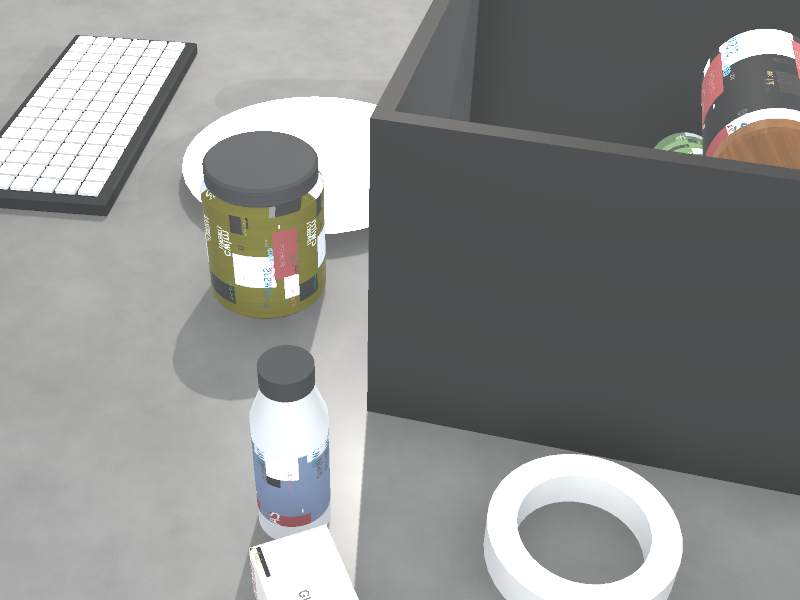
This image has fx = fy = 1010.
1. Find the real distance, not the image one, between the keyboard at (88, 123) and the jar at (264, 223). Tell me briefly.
0.323 metres or so.
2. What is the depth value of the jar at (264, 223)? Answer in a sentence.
Its depth is about 0.679 metres.
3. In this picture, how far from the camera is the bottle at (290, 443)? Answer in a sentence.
Its depth is about 0.534 metres.
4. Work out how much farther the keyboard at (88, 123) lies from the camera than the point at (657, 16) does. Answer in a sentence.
I'd say 0.160 metres.
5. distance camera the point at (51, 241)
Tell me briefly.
Maybe 0.806 metres.
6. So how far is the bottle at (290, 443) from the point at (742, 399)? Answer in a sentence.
It's about 0.264 metres.
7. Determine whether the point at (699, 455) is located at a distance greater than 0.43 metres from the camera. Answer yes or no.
Yes.
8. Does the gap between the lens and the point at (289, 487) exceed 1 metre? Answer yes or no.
No.
